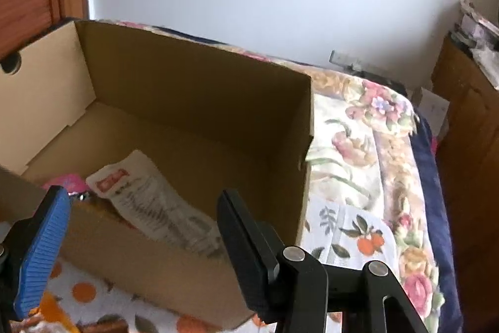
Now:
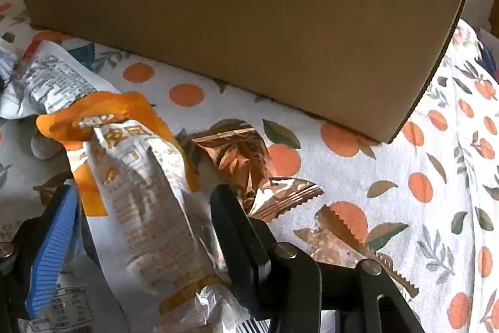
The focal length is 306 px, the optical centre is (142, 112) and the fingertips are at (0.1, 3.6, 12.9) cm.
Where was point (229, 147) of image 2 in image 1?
out of view
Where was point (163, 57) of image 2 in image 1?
[68, 259]
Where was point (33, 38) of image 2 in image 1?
out of view
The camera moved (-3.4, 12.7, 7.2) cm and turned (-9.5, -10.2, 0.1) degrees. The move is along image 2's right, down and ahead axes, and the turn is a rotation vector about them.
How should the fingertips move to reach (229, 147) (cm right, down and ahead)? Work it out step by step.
In image 1: out of view, so can't triangulate
Depth by eye ≈ 14.0 cm
Right of the camera ≈ 4.1 cm
Down from the camera ≈ 1.7 cm
Offset = (right, down, depth) − fingertips = (4.1, 1.7, 14.0) − (0.1, 3.6, 12.9) = (4.0, -1.9, 1.1) cm
If I closed now, would that point be between the fingertips? no
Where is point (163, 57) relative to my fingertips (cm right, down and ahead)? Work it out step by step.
In image 1: (68, 259)
Lens distortion: too large to triangulate
Depth by eye ≈ 20.2 cm
Right of the camera = (x − centre x) × depth ÷ focal length = (163 − 142) × 20.2 ÷ 306 = 1.4 cm
Down from the camera = (y − centre y) × depth ÷ focal length = (57 − 112) × 20.2 ÷ 306 = -3.6 cm
Offset = (right, down, depth) − fingertips = (1.4, -3.6, 20.2) − (0.1, 3.6, 12.9) = (1.3, -7.2, 7.3) cm
If I closed now, would that point be between the fingertips? no
